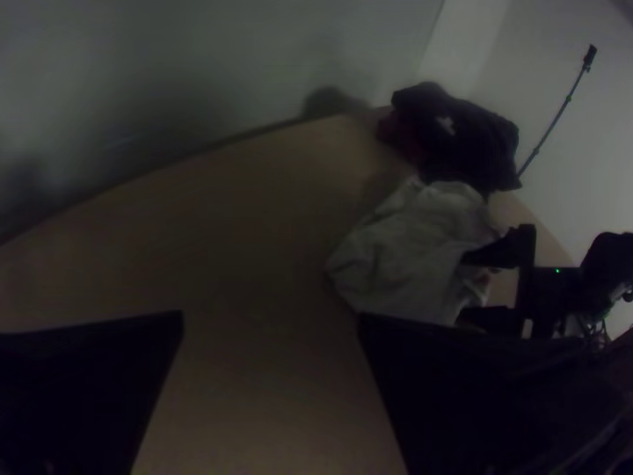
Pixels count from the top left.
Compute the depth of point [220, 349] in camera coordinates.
~27.7 cm
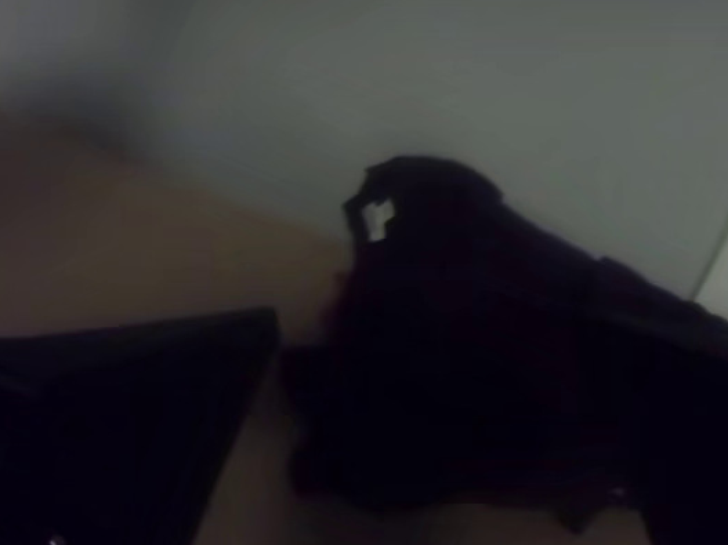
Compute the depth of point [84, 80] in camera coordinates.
~64.5 cm
